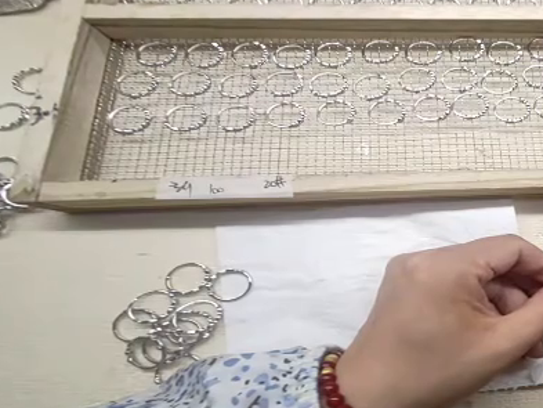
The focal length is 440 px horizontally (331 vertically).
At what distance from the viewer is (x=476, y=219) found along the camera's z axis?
0.213 meters

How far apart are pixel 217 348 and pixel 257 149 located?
5.34 inches

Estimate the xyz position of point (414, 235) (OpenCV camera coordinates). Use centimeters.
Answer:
(6.7, 2.2, 23.0)

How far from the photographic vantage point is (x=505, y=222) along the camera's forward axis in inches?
8.11

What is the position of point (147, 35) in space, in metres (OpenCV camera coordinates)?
(-0.062, -0.128, 0.326)

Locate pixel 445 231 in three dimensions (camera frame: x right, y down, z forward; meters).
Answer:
(0.082, 0.019, 0.222)

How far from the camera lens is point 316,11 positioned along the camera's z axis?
0.883 feet

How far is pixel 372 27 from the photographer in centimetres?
26.9

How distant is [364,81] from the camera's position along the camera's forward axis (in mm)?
264

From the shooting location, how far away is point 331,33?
281mm

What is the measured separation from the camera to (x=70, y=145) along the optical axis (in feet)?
1.000

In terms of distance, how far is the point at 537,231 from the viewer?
20.6cm

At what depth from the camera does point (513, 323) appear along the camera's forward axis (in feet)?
0.509
